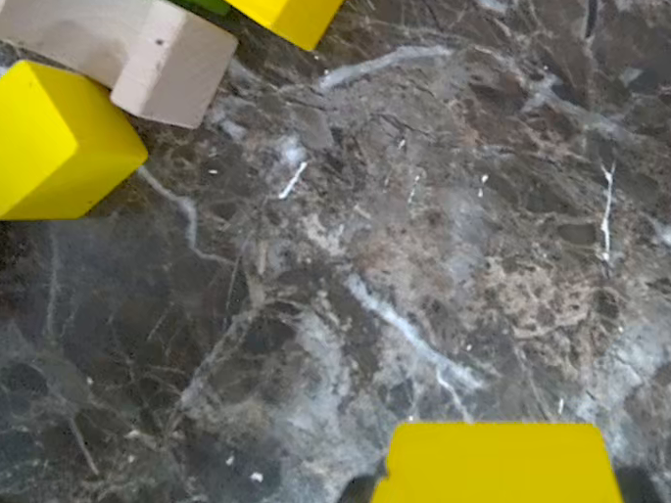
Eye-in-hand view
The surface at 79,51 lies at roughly 213 millimetres from the camera.
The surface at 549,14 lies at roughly 177 millimetres from the camera.
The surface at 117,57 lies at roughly 212 millimetres from the camera.
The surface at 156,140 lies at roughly 221 millimetres from the camera.
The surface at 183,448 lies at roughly 221 millimetres from the camera.
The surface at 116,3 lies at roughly 210 millimetres from the camera.
